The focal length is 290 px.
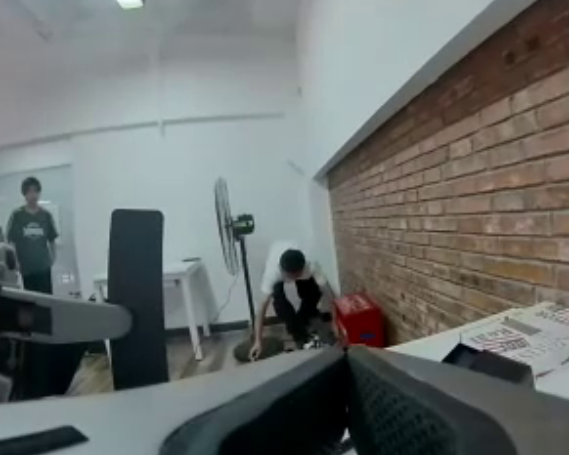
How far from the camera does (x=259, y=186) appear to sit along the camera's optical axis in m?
2.91

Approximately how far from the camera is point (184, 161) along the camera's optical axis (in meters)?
2.88

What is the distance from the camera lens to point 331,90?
1696 mm

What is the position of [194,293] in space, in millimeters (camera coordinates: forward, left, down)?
(2893, 879, 645)

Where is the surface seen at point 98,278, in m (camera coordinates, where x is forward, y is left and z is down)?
(2.350, 1.545, 0.430)

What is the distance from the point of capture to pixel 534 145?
1.612ft

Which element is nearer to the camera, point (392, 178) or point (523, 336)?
point (523, 336)

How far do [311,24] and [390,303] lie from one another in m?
2.16

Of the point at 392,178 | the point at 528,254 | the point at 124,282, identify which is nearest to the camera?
the point at 124,282

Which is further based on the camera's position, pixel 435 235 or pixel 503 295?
pixel 435 235

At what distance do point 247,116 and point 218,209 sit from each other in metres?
1.17

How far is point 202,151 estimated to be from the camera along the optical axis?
2.89 m

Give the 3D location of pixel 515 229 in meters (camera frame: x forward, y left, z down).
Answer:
(0.589, -0.561, 0.014)

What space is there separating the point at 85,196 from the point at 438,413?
3.51 m

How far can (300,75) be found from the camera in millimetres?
2842

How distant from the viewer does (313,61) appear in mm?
2113

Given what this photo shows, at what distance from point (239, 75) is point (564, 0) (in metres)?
2.99

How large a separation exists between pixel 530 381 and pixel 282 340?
2365 mm

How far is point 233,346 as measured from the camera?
255.9 cm

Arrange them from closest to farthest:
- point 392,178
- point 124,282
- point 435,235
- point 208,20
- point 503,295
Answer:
point 124,282 → point 503,295 → point 435,235 → point 392,178 → point 208,20

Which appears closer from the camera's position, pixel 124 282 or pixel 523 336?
pixel 124 282

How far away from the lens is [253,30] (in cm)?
285.4

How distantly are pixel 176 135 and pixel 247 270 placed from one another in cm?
154.8
